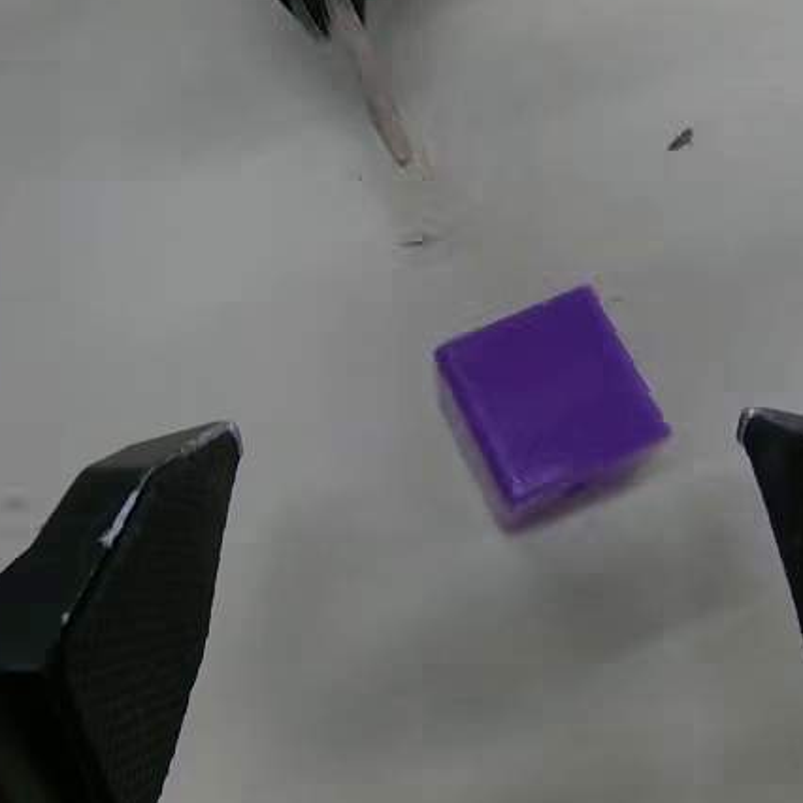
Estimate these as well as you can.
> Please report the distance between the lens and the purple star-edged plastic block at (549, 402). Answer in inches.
about 4.7 in
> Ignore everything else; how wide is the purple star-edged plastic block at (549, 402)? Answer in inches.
about 1.2 in
